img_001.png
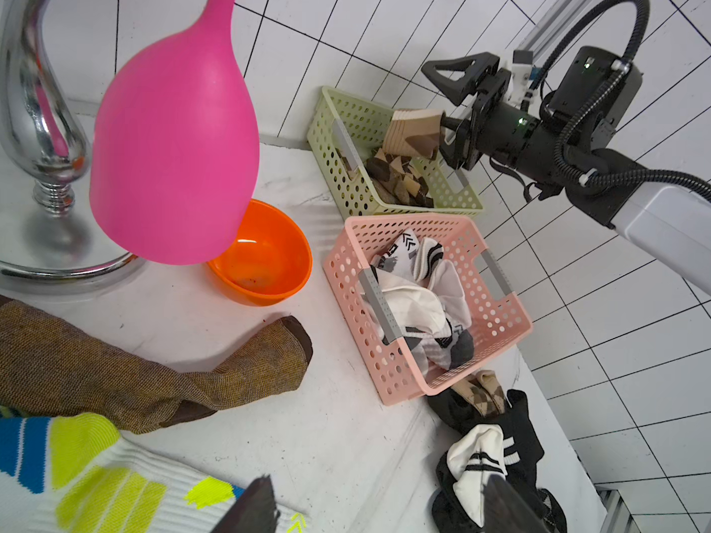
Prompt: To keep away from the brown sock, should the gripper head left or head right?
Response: Right.

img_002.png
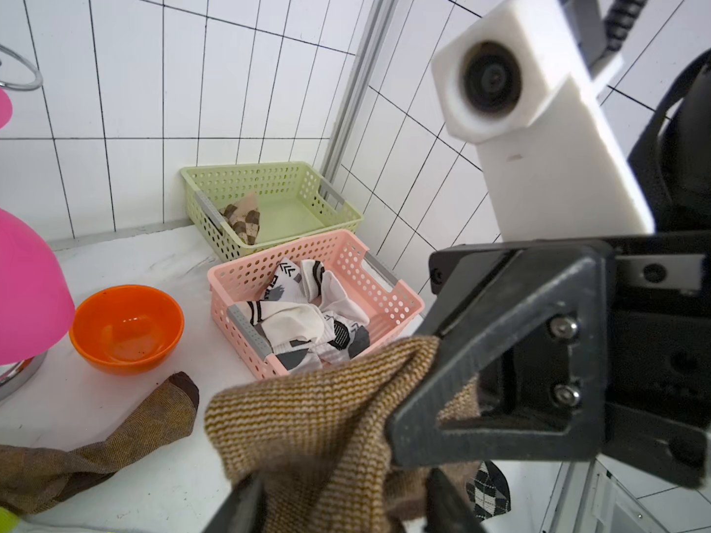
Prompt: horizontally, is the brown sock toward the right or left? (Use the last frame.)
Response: Left.

